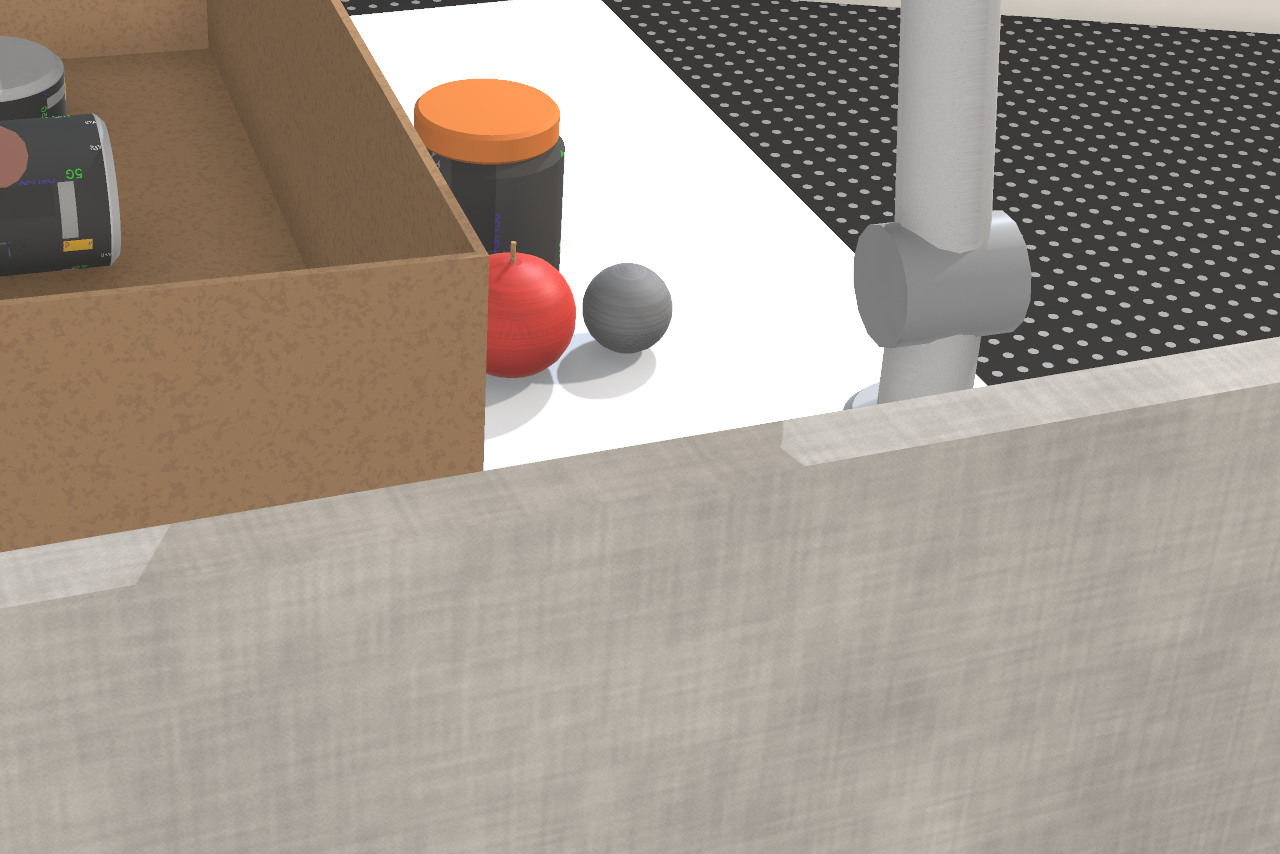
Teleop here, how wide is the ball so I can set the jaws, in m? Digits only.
0.042

